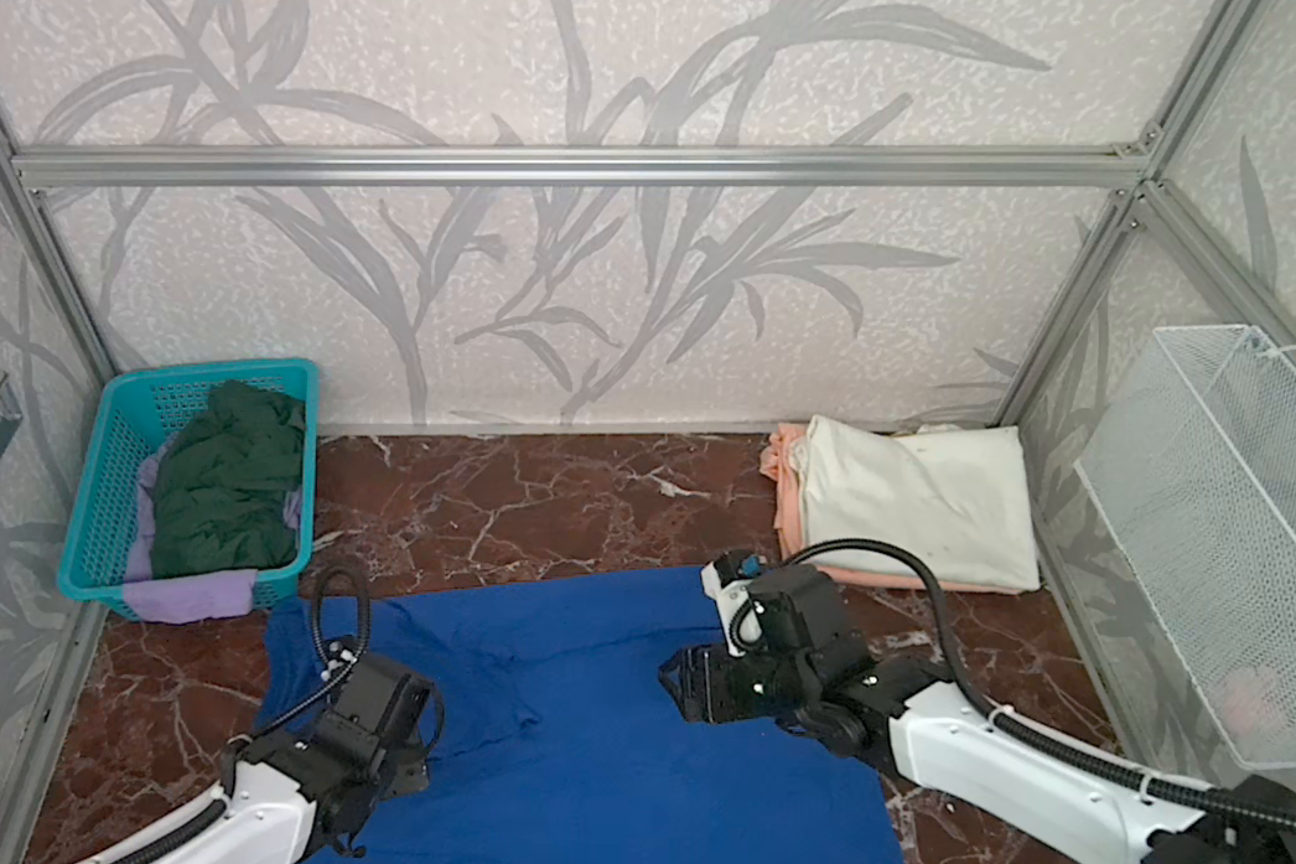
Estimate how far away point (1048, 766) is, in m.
0.525
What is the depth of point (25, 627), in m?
1.026
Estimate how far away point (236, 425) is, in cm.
114.2
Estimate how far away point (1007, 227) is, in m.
1.062
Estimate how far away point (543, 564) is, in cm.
109.9
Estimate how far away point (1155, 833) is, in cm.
46.2
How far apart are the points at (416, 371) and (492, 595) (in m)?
0.340
